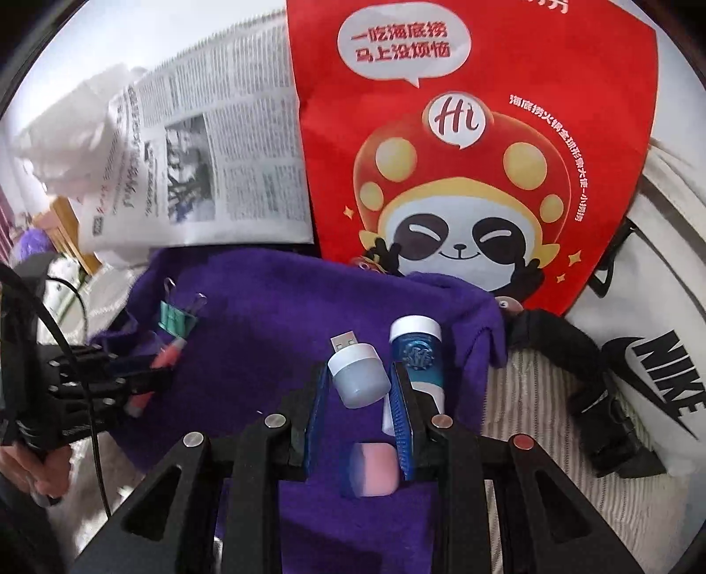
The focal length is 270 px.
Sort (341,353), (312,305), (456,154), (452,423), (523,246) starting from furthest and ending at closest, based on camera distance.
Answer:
1. (312,305)
2. (523,246)
3. (456,154)
4. (341,353)
5. (452,423)

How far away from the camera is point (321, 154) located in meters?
0.166

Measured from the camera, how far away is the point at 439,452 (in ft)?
0.228

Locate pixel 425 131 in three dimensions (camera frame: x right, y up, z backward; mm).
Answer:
(39, 97, -132)

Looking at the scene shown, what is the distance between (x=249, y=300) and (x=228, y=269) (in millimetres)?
43

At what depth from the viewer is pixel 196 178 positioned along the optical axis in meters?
0.200

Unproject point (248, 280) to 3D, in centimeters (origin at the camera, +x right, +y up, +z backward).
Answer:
(-10.5, 1.8, -24.3)

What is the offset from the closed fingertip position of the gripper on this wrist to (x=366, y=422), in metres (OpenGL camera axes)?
(0.005, -0.044, -0.035)

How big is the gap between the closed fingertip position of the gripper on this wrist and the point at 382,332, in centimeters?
8.0

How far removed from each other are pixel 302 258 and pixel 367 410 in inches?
5.21

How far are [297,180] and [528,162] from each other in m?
0.160

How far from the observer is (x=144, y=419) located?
160 mm

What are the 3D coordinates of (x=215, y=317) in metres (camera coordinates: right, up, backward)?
(-0.132, -0.016, -0.228)

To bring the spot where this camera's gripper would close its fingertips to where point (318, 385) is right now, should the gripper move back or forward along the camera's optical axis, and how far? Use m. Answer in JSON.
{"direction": "back", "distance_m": 0.030}

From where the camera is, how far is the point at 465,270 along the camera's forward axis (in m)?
0.186

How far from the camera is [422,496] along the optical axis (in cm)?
12.8

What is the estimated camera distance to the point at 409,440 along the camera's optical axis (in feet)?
0.244

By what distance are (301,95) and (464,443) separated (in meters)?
0.198

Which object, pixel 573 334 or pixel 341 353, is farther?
pixel 573 334

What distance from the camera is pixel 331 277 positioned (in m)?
0.217

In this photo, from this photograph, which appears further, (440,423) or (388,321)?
(388,321)

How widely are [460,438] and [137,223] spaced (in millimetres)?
312

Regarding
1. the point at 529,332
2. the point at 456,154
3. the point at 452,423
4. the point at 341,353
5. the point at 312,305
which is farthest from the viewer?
the point at 312,305

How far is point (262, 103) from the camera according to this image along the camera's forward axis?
14.7cm

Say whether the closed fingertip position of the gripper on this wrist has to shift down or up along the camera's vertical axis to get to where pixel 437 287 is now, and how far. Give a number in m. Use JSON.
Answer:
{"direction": "up", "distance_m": 0.045}

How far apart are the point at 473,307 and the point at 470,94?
0.452ft
